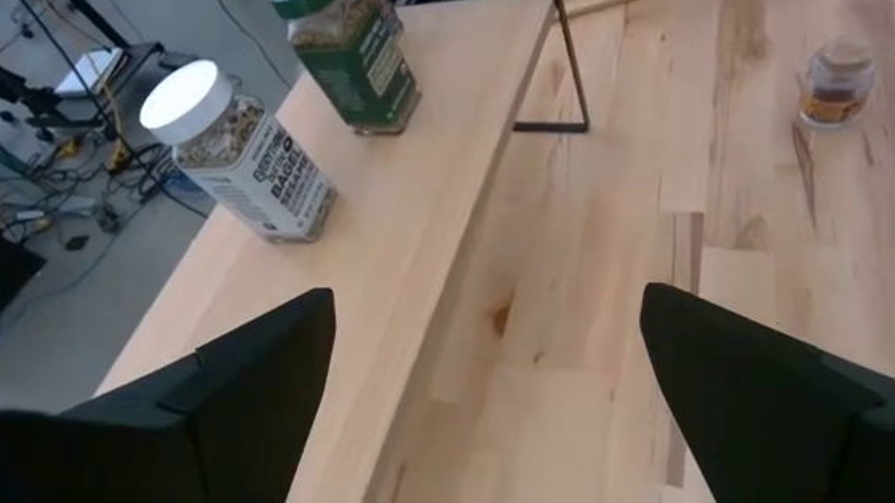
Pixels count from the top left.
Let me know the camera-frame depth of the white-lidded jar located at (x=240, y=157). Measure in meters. approx. 0.255 meters
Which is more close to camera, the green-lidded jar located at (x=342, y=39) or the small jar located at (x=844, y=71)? the green-lidded jar
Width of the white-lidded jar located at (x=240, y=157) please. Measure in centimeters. approx. 5.2 centimeters
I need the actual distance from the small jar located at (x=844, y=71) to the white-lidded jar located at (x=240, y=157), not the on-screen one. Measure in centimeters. approx. 40.1 centimeters
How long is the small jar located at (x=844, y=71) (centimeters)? approx. 6.3 centimeters
